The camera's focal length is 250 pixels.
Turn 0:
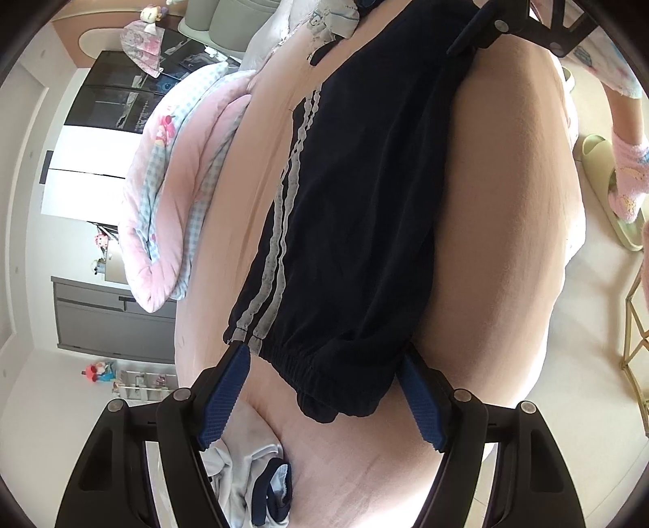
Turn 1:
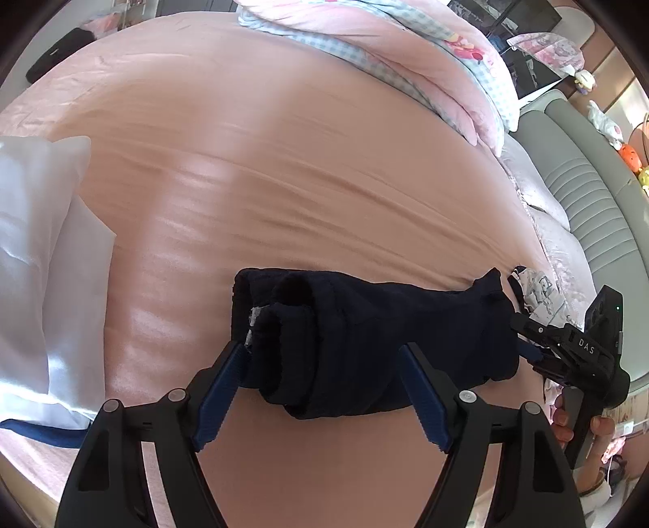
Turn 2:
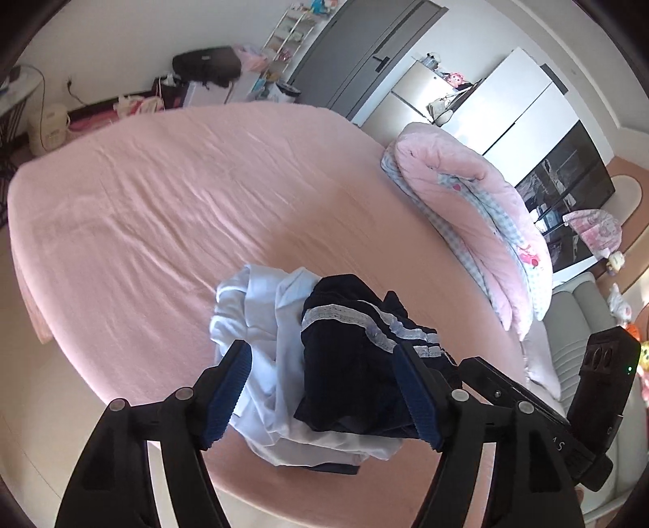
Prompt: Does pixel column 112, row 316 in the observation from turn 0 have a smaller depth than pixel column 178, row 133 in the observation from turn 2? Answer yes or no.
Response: no

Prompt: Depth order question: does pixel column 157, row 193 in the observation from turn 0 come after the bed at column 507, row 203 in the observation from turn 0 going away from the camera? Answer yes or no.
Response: yes

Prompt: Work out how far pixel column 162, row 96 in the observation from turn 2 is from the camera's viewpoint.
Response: 40.0 inches

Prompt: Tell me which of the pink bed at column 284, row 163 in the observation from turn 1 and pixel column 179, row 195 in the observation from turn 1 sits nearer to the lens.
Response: pixel column 179, row 195 in the observation from turn 1

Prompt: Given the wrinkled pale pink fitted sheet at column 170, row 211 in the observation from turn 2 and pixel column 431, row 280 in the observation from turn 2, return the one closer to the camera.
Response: the wrinkled pale pink fitted sheet at column 170, row 211 in the observation from turn 2

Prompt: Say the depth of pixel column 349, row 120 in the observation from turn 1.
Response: 12.8 inches

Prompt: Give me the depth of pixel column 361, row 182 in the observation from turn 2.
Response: 27.6 inches

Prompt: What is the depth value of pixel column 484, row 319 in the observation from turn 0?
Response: 3.7 inches

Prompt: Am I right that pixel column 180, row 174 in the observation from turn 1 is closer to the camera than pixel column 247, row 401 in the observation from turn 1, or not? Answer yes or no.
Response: no

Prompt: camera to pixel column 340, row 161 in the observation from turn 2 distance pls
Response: 27.8 inches

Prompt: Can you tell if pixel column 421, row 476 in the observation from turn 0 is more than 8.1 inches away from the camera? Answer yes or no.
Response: no

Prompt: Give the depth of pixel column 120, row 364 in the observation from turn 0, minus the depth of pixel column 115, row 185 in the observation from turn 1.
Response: 72.7 inches

